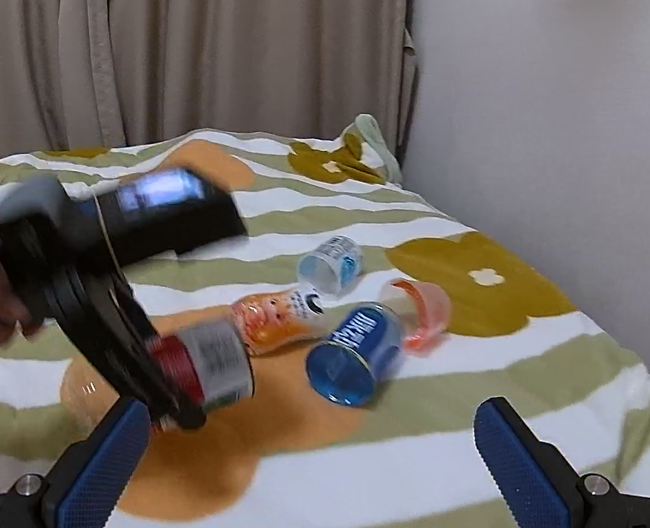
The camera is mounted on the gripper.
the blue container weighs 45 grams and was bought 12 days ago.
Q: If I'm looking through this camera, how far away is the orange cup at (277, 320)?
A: 13.7 inches
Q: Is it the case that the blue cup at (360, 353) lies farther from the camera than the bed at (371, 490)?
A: Yes
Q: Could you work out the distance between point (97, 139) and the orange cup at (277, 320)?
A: 35.6 inches
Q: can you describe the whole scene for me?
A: several drink containers and cups are lying on a bed with a striped, flower-patterned cover. a dark handheld device reaches in from the left, and two blue-padded gripper fingers show at the bottom. there's a curtain at the back and a plain wall on the right.
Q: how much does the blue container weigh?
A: it weighs 45 grams.
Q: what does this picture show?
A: it shows a group of colorful containers on a patterned bed, with gripper fingers in the foreground and a dark device on the left.
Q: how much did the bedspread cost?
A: can't tell from the photo
